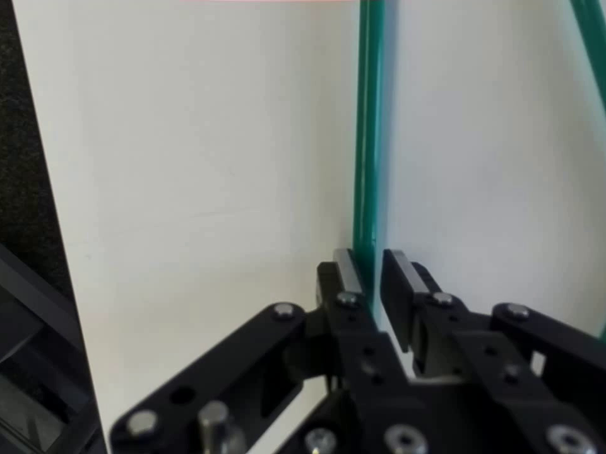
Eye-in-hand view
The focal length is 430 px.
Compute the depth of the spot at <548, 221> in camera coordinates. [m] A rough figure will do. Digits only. 0.18
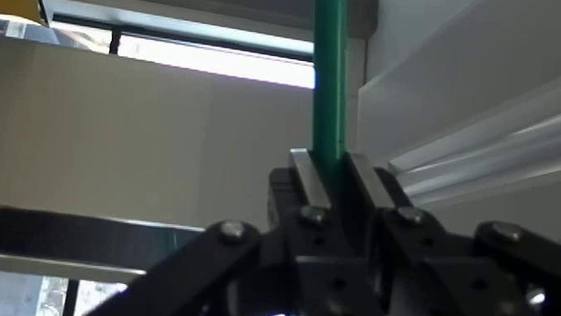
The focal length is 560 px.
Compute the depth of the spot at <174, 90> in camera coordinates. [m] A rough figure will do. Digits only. 3.56
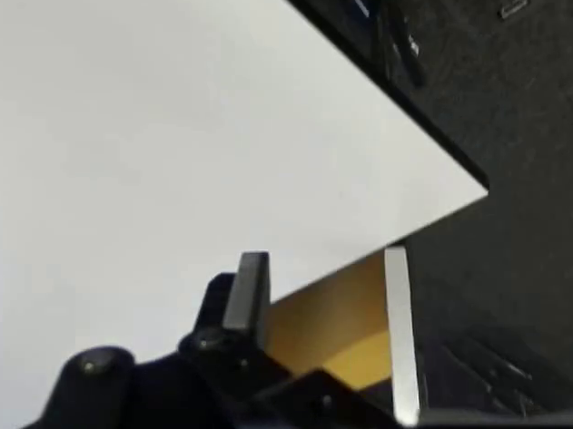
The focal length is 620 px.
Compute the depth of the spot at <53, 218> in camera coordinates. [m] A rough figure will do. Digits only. 0.64
